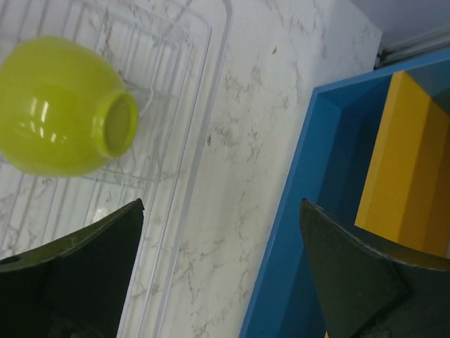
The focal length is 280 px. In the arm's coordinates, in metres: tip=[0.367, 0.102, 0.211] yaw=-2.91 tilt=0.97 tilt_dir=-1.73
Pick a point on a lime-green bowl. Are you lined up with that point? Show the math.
Lime-green bowl: pixel (69, 113)
Spot straight below the gripper: (140, 188)
Offset right in the image ≈ -0.073 m
Offset up in the image ≈ 0.058 m
Image right, in the arm's axes = (cos(yaw), sin(yaw)) = (cos(-2.91), sin(-2.91)) = (-0.973, -0.230)
Image up, in the arm's axes = (-sin(yaw), cos(yaw)) = (0.230, -0.973)
Move = offset right × image right + offset up × image up = -0.073 × (-0.973, -0.230) + 0.058 × (0.230, -0.973) = (0.084, -0.040) m
Goal = tip + move = (0.367, 0.102) + (0.084, -0.040) = (0.451, 0.062) m
Distance to move = √(0.084² + (-0.040)²) = 0.093 m
Lined up (within 0.02 m)? 0.093 ≥ 0.02, so no
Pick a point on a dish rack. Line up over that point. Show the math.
Dish rack: pixel (164, 46)
Spot straight below the gripper: (140, 188)
Offset right in the image ≈ 0.027 m
Offset up in the image ≈ 0.170 m
Image right, in the arm's axes = (cos(yaw), sin(yaw)) = (cos(-2.91), sin(-2.91)) = (-0.973, -0.230)
Image up, in the arm's axes = (-sin(yaw), cos(yaw)) = (0.230, -0.973)
Move = offset right × image right + offset up × image up = 0.027 × (-0.973, -0.230) + 0.170 × (0.230, -0.973) = (0.013, -0.172) m
Goal = tip + move = (0.367, 0.102) + (0.013, -0.172) = (0.380, -0.070) m
Distance to move = √(0.013² + (-0.172)²) = 0.172 m
Lined up already (within 0.02 m)? 0.172 ≥ 0.02, so no
